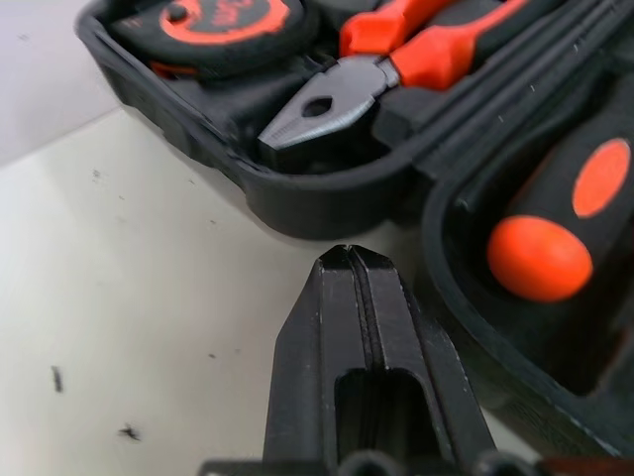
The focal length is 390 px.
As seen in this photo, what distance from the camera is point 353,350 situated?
0.060m

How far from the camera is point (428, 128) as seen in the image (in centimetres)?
9.5

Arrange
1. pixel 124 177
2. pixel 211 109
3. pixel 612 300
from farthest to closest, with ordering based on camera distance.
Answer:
pixel 124 177 > pixel 211 109 > pixel 612 300

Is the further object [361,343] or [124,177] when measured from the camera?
[124,177]

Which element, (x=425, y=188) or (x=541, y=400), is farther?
(x=425, y=188)

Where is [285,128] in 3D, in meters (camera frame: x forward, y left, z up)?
(0.103, 0.007, 0.030)

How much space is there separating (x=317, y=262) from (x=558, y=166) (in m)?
0.064

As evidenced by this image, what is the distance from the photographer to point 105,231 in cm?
11.7

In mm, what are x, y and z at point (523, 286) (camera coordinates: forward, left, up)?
(85, -46, -10)

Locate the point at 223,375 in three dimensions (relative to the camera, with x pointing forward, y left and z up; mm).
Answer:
(92, 21, -32)

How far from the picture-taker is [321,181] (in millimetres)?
86

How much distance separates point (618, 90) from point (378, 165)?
0.259 feet

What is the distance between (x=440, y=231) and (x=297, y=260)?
4.4cm

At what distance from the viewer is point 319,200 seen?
0.089 metres

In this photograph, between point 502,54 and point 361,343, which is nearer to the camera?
point 361,343

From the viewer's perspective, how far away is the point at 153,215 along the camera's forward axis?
120 mm

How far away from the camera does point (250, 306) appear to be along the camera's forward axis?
102 mm

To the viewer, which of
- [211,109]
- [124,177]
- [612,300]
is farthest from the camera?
[124,177]

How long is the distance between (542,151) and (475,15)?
5.2cm

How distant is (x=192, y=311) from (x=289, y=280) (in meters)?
0.026

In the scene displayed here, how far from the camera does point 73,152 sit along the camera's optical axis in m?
0.140

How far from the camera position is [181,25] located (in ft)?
0.414

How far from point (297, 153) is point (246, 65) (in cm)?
3.9
